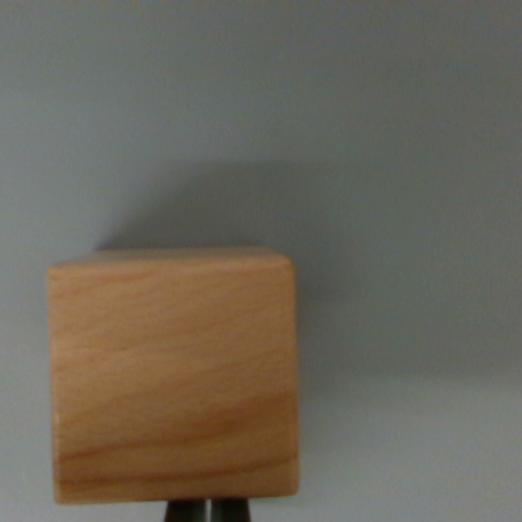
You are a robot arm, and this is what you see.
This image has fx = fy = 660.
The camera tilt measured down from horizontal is 83 degrees.
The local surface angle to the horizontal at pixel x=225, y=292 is 4 degrees.
